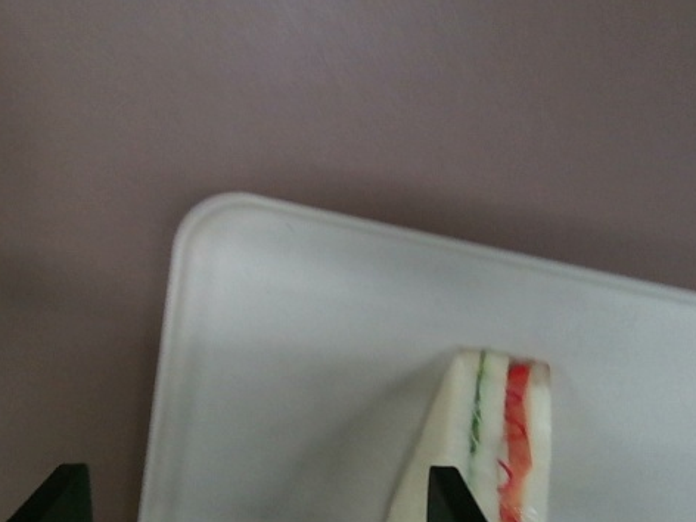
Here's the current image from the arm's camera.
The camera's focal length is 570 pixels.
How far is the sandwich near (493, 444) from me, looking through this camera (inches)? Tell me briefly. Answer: That's 10.7 inches.
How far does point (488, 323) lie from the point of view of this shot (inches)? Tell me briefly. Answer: I'd estimate 11.7 inches.
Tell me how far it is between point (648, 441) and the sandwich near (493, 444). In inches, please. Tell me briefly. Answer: Roughly 4.0 inches.
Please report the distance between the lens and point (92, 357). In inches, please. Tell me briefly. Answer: About 12.1 inches from the camera.
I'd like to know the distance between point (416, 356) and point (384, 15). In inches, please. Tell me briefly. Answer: About 6.5 inches apart.
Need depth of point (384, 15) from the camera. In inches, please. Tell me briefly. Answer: Roughly 10.3 inches.
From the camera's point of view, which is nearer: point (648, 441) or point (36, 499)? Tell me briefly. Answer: Point (36, 499), by the look of it.
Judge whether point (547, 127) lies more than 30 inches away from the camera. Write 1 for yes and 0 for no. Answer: 0
